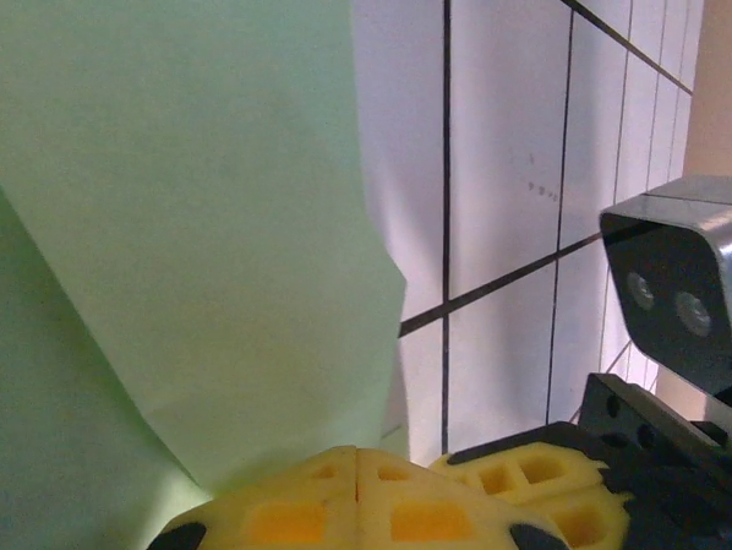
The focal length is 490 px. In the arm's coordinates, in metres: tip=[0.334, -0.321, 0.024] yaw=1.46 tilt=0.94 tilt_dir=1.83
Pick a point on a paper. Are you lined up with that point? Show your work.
Paper: at (169, 143)
Going straight down, the gripper lands at: (306, 454)
Offset right in the image ≈ -0.029 m
Offset up in the image ≈ 0.059 m
Image right, in the arm's axes = (cos(yaw), sin(yaw)) = (cos(1.46), sin(1.46)) = (0.111, 0.994)
Image up, in the arm's axes = (-sin(yaw), cos(yaw)) = (-0.994, 0.111)
Move = offset right × image right + offset up × image up = -0.029 × (0.111, 0.994) + 0.059 × (-0.994, 0.111) = (-0.062, -0.022) m
Target = tip + move = (0.334, -0.321) + (-0.062, -0.022) = (0.272, -0.343) m
Length of the move = √((-0.062)² + (-0.022)²) = 0.066 m
Lined up (within 0.02 m)? 0.066 ≥ 0.02, so no
